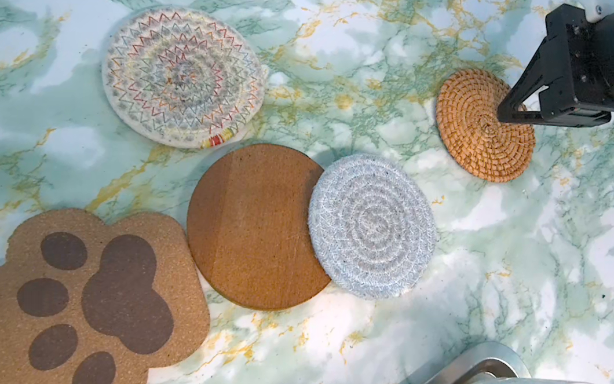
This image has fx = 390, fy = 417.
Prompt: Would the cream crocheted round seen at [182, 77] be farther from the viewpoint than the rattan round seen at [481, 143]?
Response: No

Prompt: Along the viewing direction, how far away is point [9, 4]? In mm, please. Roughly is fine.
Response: Approx. 288 millimetres

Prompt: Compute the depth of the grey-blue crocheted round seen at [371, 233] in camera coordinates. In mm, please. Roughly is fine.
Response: Approx. 282 millimetres

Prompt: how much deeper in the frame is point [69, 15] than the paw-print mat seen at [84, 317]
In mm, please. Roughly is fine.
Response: Approx. 67 millimetres

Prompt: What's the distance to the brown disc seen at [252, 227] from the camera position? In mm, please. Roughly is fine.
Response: Approx. 266 millimetres

